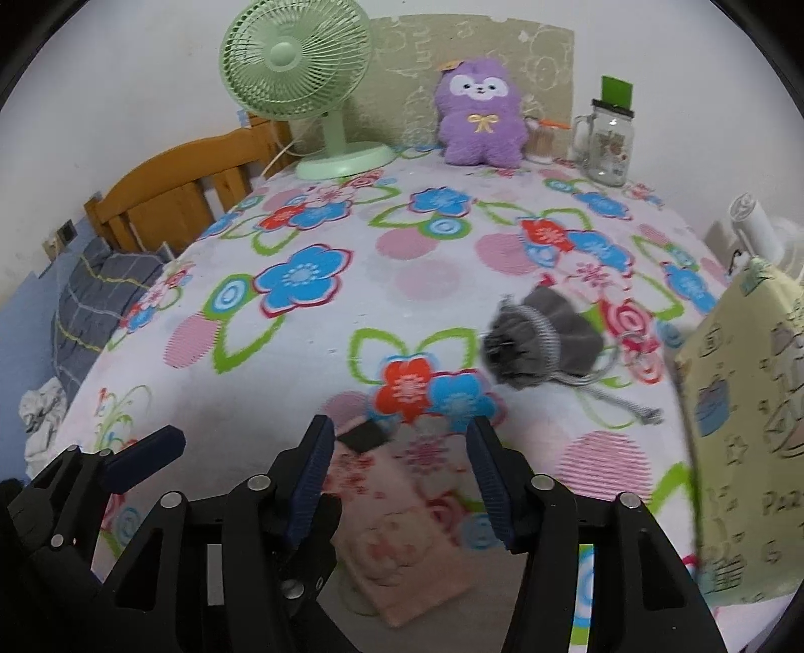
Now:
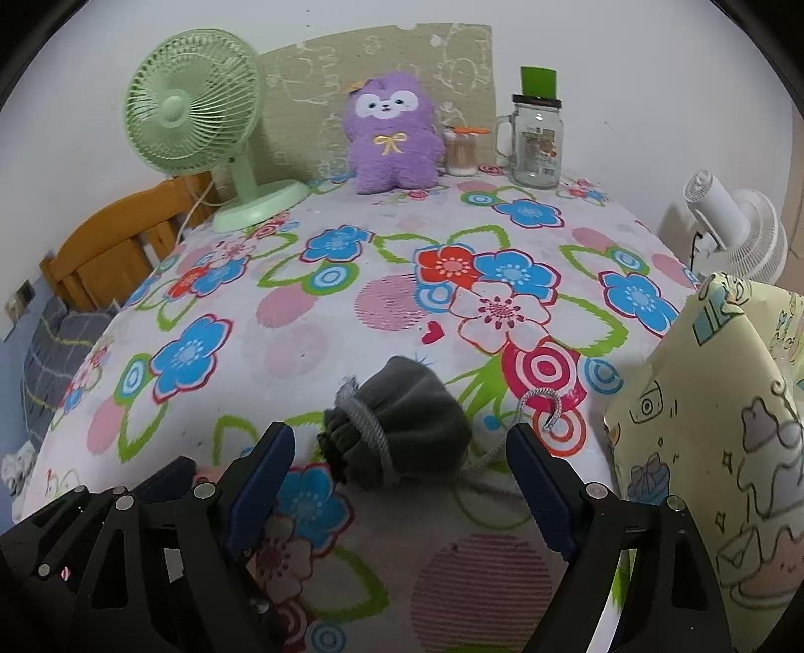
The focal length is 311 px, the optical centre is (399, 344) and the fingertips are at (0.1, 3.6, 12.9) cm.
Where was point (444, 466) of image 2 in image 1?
[585, 367]
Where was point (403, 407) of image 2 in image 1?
[560, 318]
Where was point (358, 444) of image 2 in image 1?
[537, 337]
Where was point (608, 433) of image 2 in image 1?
[679, 369]
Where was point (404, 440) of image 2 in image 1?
[567, 340]
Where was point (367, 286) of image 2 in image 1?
[482, 238]
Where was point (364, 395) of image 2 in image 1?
[531, 305]
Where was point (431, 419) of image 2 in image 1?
[580, 330]
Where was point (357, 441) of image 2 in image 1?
[535, 335]
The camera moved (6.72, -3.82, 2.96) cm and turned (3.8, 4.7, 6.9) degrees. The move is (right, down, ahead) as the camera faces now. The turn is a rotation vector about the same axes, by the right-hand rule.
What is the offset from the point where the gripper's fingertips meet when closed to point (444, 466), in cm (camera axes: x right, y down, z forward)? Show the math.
In image 1: (585, 367)
Lens distortion: too large to triangulate
Depth by eye ≈ 11.6 cm
Right of the camera ≈ 1.8 cm
Down from the camera ≈ 4.9 cm
Offset = (right, down, depth) - fingertips = (1.8, 4.9, 11.6) - (0.1, 3.6, 12.9) = (1.7, 1.3, -1.3) cm
Would the fingertips close on that exact spot? yes
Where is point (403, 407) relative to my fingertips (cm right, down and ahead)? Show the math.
In image 1: (560, 318)
Lens distortion: too large to triangulate
Depth by eye ≈ 12.0 cm
Right of the camera = (x - centre x) × depth / focal length = (403 - 399) × 12.0 / 311 = 0.2 cm
Down from the camera = (y - centre y) × depth / focal length = (407 - 344) × 12.0 / 311 = 2.4 cm
Offset = (right, down, depth) - fingertips = (0.2, 2.4, 12.0) - (0.1, 3.6, 12.9) = (0.1, -1.2, -0.9) cm
Would the fingertips close on that exact spot? maybe
